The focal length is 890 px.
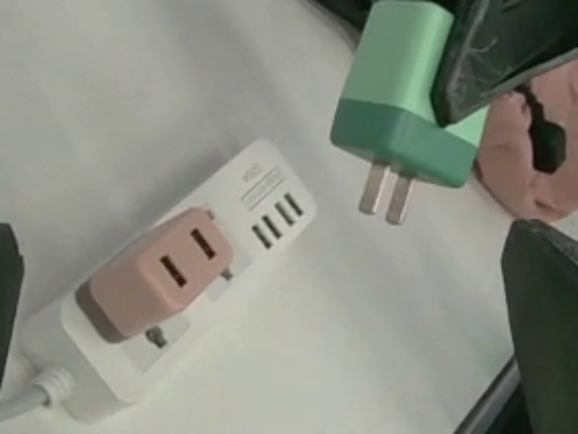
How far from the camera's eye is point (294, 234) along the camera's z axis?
16.79 inches

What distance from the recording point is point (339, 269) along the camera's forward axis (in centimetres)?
48.6

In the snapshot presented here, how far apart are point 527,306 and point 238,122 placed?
34.9 cm

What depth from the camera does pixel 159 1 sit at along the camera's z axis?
0.471 meters

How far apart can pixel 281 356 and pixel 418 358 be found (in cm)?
10.0

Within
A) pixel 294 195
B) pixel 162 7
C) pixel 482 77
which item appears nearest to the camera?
pixel 482 77

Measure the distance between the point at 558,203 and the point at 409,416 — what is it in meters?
0.228

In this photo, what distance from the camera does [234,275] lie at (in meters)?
0.391

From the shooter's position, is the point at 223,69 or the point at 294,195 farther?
the point at 223,69

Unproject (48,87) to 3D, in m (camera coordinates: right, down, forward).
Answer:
(-0.110, -0.059, 0.401)

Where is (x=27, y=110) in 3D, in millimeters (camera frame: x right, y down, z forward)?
(-115, -47, 388)

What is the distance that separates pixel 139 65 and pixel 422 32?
0.758ft

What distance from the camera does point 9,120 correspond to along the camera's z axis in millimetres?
379

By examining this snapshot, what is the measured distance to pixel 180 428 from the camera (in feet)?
1.248

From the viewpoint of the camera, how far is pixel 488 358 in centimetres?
54.3

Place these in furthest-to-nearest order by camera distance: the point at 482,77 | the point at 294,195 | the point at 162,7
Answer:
the point at 162,7 → the point at 294,195 → the point at 482,77

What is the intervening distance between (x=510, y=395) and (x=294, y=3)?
0.889 feet

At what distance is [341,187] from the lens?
514mm

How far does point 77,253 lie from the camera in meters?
0.379

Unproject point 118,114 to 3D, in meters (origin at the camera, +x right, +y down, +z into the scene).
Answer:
(-0.082, -0.049, 0.423)

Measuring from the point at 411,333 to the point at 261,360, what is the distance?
0.115 meters
